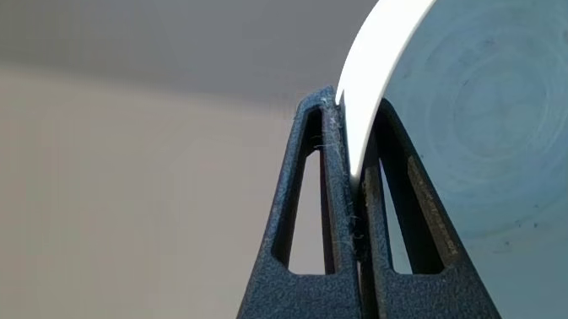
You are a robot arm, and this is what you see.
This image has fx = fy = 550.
(1) For the spot at pixel (x=297, y=23) and the spot at pixel (x=23, y=63), which is farther from the camera?
Solution: the spot at pixel (x=297, y=23)
(2) Can you see whether the spot at pixel (x=531, y=190) or the spot at pixel (x=158, y=124) is farther from the camera?
Solution: the spot at pixel (x=158, y=124)
(3) What's the z-distance of the spot at pixel (x=235, y=196) from the camera? Report lengths in mm. No need to be exact. Spell it out.
Solution: two hundred thirty-two millimetres
(4) In the actual world, the spot at pixel (x=227, y=247) is how far from the spot at pixel (x=531, y=190)? Report lengths in mm. No need to be exact. Spell it out.
Solution: one hundred fifteen millimetres
(5) the depth at the spot at pixel (x=46, y=154)? Report lengths in mm. No need to be exact. Spell it out.
Solution: two hundred eight millimetres
(6) For this image, is the spot at pixel (x=227, y=247) less than 130 millimetres away from the camera?
Solution: nope
(7) Could you tell me how far apart the spot at pixel (x=297, y=23) and the spot at pixel (x=235, y=196) really are? Report lengths in mm. No need to be exact. Spell it out.
Solution: one hundred eighteen millimetres
